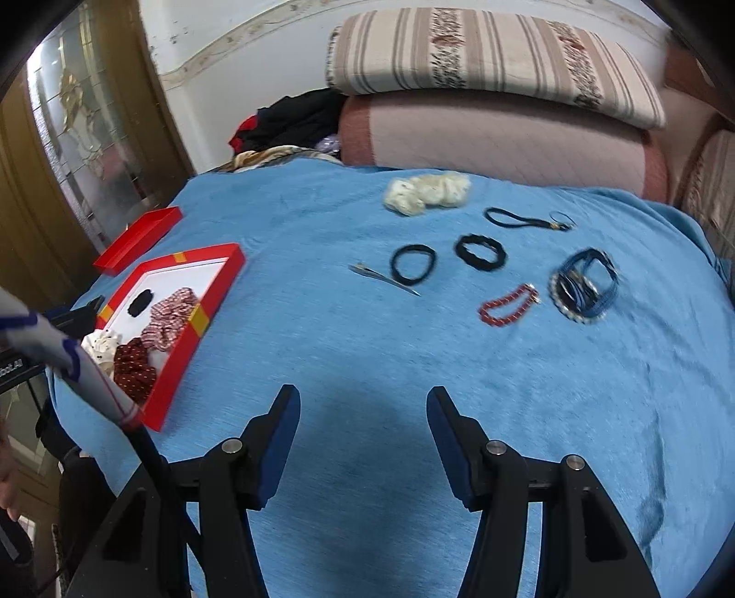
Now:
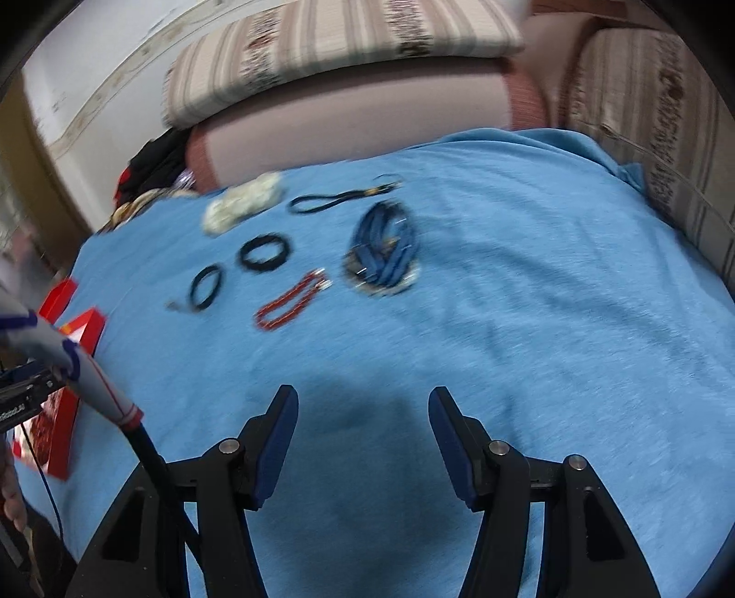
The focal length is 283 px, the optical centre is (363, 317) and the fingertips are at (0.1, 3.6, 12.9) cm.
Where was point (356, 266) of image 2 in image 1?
[563, 291]
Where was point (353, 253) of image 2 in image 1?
[561, 280]
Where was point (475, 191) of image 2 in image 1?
[629, 254]
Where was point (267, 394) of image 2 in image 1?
[506, 384]
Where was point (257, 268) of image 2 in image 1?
[474, 265]
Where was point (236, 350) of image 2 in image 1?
[462, 336]
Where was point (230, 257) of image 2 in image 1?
[439, 244]
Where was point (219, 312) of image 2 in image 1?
[434, 294]
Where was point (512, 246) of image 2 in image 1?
[658, 311]
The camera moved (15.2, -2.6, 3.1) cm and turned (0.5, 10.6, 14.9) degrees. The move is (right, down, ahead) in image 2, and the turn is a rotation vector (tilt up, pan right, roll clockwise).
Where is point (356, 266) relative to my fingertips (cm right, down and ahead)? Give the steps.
In image 1: (563, 291)
Lens distortion: too large to triangulate
Estimated depth ~ 23.5 cm
Right of the camera = (x - centre x) * depth / focal length = (356 - 363) * 23.5 / 283 = -0.6 cm
Down from the camera = (y - centre y) * depth / focal length = (266 - 317) * 23.5 / 283 = -4.2 cm
Offset = (right, down, depth) - fingertips = (-0.6, -4.2, 23.5) - (0.1, 3.6, 12.9) = (-0.7, -7.8, 10.6) cm
If I closed now, would that point be between the fingertips? no
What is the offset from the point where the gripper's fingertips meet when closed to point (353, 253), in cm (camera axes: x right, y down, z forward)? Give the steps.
In image 1: (561, 280)
Lens distortion: too large to triangulate
Estimated depth ~ 24.1 cm
Right of the camera = (x - centre x) * depth / focal length = (353 - 363) * 24.1 / 283 = -0.9 cm
Down from the camera = (y - centre y) * depth / focal length = (253 - 317) * 24.1 / 283 = -5.5 cm
Offset = (right, down, depth) - fingertips = (-0.9, -5.5, 24.1) - (0.1, 3.6, 12.9) = (-1.0, -9.1, 11.2) cm
If I closed now, would that point be between the fingertips? no
